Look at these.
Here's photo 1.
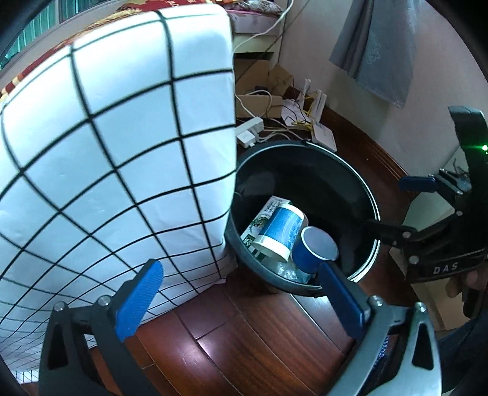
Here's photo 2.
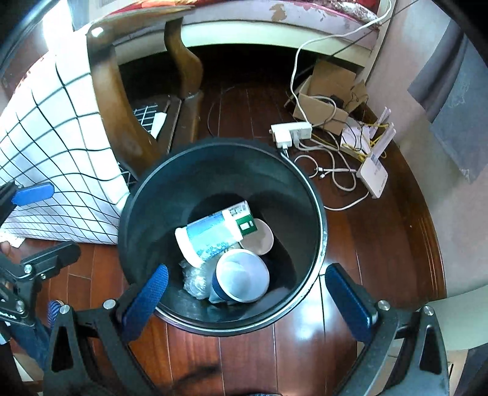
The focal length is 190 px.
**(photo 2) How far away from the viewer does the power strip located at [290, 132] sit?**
0.539 m.

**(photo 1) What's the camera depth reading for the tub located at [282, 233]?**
Around 0.281 m.

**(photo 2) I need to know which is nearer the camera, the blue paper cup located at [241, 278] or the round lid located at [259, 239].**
I'd say the blue paper cup.

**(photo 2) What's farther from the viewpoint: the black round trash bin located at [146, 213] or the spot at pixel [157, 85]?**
I'd go with the spot at pixel [157, 85].

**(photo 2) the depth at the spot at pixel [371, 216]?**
Depth: 0.477 m.

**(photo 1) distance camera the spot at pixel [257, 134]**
About 0.618 m from the camera.

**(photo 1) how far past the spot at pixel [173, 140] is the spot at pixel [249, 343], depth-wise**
0.224 m, approximately.

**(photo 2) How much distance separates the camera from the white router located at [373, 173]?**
Roughly 0.497 m.

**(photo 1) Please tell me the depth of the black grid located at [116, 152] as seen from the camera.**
That's 0.084 m.

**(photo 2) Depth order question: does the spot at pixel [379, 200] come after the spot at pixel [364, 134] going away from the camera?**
No

